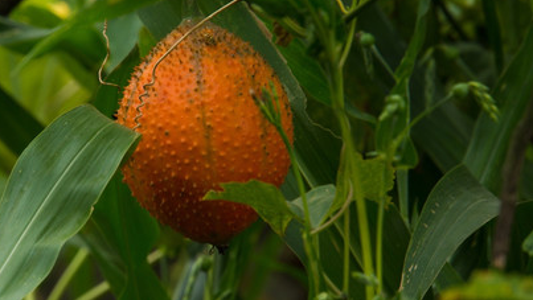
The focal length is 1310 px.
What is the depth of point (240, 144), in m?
0.784
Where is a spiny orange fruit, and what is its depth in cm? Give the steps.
Pixel: (203, 130)
Opposite edges: (197, 241), (205, 24)
Size in pixels = sqrt((205 - 197)^2 + (241 - 24)^2) = 217 px
Actual size: about 13.2 cm
Depth = focal length * actual size / size in pixels = 1310 * 13.2 / 217 = 79.7 cm
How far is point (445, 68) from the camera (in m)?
1.169
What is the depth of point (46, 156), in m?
0.858
